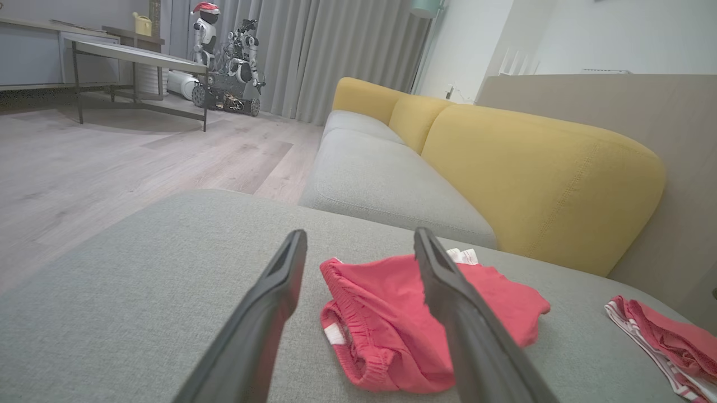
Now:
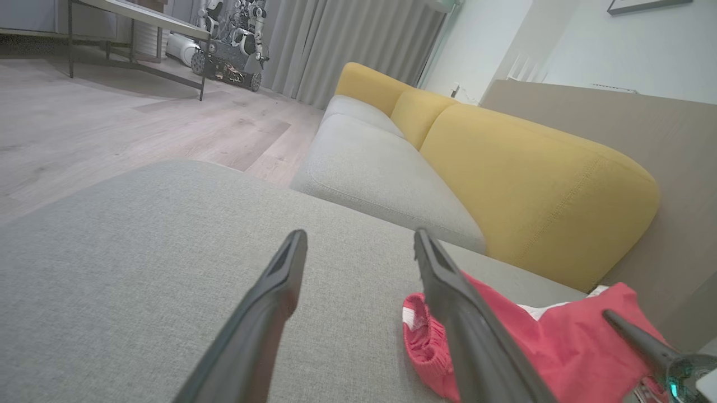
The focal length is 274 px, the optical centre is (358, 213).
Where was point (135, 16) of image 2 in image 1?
[135, 59]
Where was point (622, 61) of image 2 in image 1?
[610, 43]
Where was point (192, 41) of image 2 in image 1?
[191, 76]
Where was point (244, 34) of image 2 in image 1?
[239, 64]
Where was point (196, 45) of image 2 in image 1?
[195, 79]
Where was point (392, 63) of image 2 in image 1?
[384, 73]
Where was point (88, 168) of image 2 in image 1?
[106, 207]
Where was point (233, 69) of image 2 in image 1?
[232, 98]
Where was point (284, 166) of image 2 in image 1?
[291, 185]
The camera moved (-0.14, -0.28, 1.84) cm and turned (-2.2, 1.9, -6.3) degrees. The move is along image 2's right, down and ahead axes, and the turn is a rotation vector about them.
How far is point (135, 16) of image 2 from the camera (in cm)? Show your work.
Same point in image 1: (135, 59)
Lens distortion: too large to triangulate
Estimated depth: about 143.3 cm
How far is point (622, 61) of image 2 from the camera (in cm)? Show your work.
Same point in image 1: (610, 43)
Lens distortion: too large to triangulate
Estimated depth: about 119.9 cm
